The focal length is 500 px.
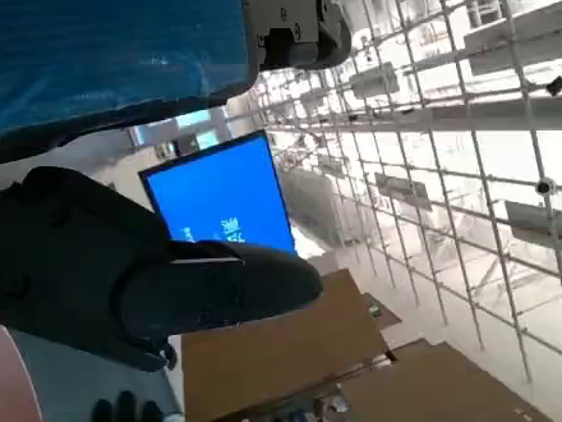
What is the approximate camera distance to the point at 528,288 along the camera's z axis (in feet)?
12.368

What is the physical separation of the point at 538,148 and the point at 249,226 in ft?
8.257

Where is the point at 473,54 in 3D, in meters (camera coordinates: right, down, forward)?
(1.313, -1.072, 3.423)

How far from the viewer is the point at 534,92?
3058mm

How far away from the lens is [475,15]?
332.2 centimetres

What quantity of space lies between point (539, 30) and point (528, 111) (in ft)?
1.548

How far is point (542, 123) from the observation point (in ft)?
9.853

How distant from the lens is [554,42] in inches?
110.69

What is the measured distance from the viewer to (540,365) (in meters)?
3.570

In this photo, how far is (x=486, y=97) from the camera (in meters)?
3.442

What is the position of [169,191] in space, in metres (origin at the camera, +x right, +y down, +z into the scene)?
(-0.298, -0.053, 1.325)

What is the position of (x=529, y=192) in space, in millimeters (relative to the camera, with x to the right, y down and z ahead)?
(1693, -129, 3472)

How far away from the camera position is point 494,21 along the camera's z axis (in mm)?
3197

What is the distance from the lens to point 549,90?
113.27 inches
